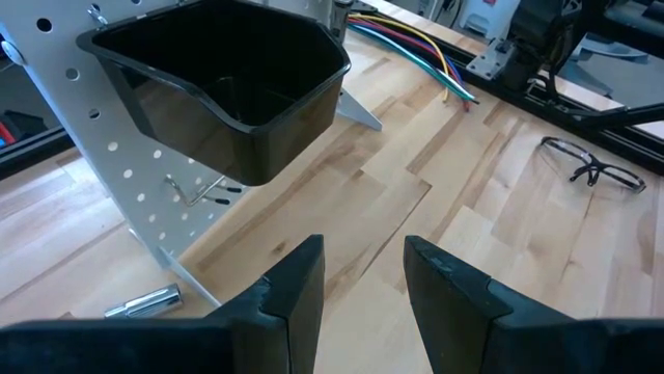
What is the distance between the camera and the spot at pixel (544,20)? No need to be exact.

48 cm

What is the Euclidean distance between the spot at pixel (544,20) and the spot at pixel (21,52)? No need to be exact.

58 cm

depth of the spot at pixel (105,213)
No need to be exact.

35 cm

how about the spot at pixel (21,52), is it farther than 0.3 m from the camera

No

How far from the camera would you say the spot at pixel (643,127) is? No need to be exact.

56 cm

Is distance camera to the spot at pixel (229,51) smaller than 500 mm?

Yes

